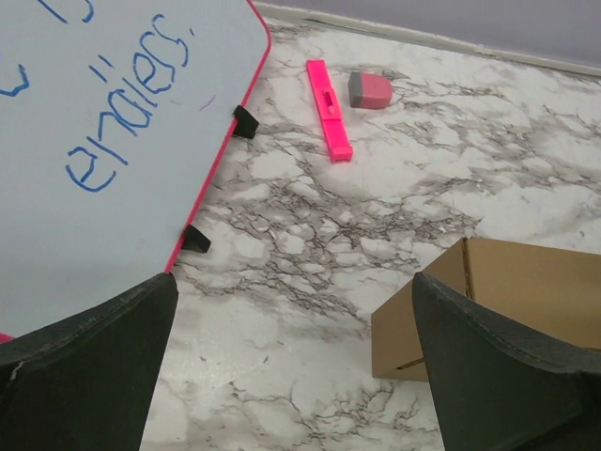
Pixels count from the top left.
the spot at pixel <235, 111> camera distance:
44.1 cm
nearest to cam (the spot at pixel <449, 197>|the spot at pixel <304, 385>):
the spot at pixel <304, 385>
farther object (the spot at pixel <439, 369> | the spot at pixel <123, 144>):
the spot at pixel <123, 144>
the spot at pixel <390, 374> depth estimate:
35.3 cm
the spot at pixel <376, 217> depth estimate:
45.0 cm
